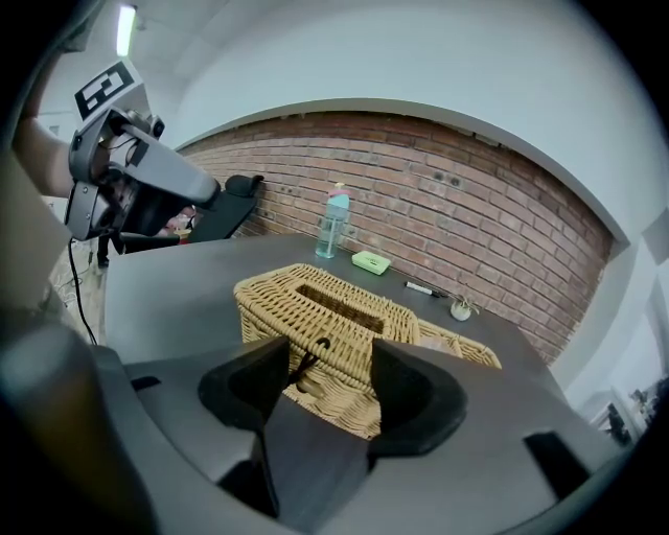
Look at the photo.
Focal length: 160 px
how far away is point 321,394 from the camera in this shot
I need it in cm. 10.8 cm from the camera.
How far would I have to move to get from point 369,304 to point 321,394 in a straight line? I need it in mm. It comes to 106 mm.
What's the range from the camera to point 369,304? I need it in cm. It's 17.8 cm away.
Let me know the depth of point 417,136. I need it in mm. Depth: 518 mm.
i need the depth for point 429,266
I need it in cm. It's 61.8 cm away.
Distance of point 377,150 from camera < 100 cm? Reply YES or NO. YES.
